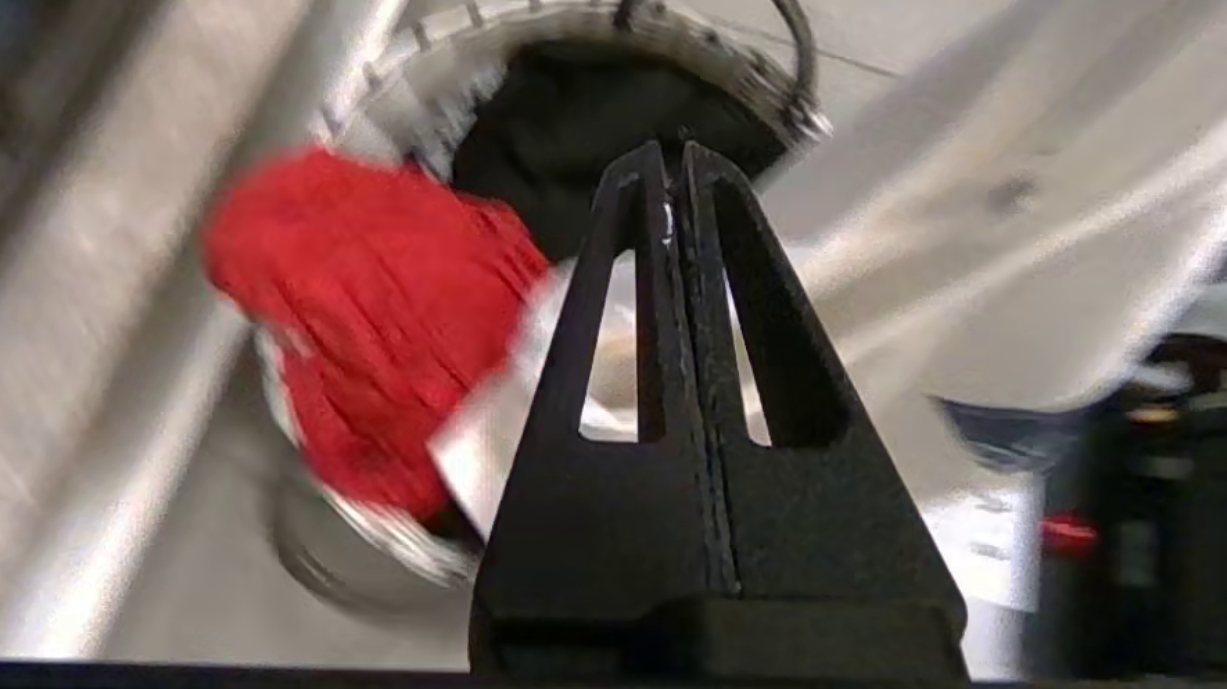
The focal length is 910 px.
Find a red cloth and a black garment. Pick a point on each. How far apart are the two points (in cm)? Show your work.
Red cloth: at (370, 261), depth ~ 50.3 cm
Black garment: at (592, 99), depth ~ 58.8 cm
Offset in the image plane ~ 15.9 cm
Depth offset = 58.8 - 50.3 = 8.5 cm
Straight-line distance = sqrt(offset in the image plane**2 + depth offset**2) = sqrt(15.9**2 + 8.5**2) = 18.0 cm
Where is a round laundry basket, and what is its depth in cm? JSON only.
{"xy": [376, 115], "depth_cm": 61.4}
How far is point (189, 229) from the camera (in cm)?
60.7
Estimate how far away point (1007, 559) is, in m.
0.565
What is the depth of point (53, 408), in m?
0.557
